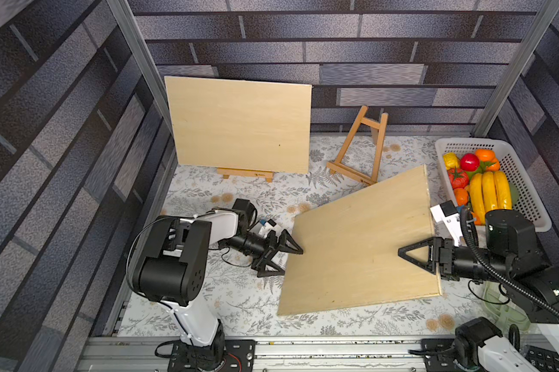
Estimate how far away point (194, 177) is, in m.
1.109
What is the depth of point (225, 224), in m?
0.665
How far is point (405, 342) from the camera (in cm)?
79.1
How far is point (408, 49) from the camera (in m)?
1.009
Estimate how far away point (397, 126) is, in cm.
125.9
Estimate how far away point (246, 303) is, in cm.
83.7
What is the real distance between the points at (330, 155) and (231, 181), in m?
0.369
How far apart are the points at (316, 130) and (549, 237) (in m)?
0.837
